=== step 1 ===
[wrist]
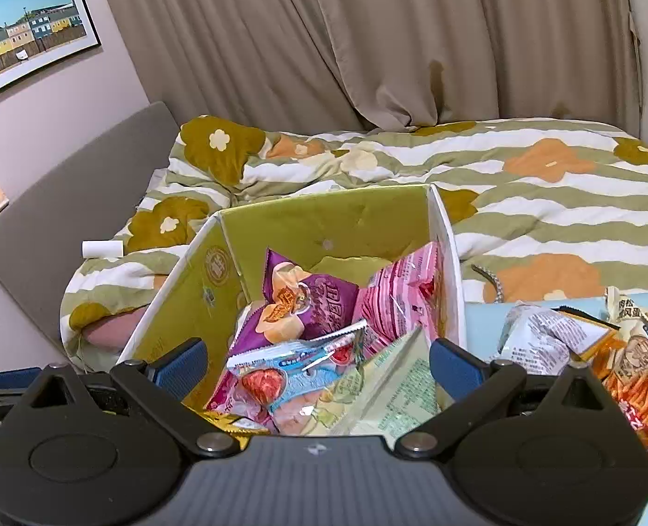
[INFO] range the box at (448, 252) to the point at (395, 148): 86.2 cm
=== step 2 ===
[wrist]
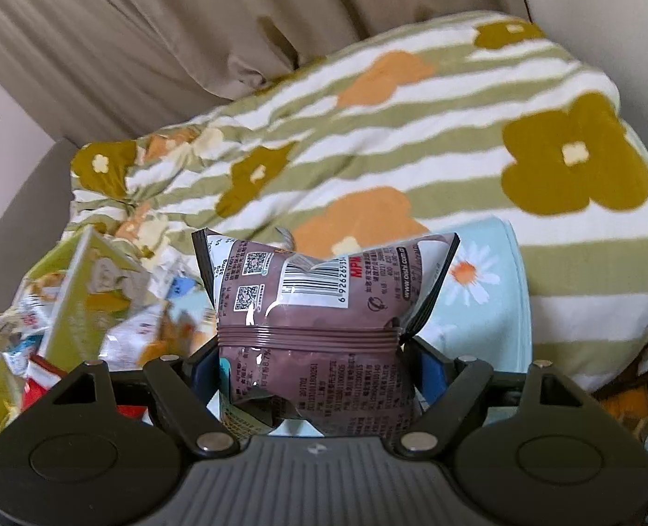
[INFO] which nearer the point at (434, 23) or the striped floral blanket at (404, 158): the striped floral blanket at (404, 158)
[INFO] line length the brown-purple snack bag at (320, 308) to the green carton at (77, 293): 33.1 cm
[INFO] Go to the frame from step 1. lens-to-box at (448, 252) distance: 25.0 cm
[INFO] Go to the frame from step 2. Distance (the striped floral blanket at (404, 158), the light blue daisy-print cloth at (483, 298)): 44.1 cm
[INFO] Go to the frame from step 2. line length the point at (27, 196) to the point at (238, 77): 105.6 cm
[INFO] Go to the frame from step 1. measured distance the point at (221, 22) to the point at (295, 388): 142.5 cm
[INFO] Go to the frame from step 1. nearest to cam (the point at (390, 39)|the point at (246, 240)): the point at (246, 240)
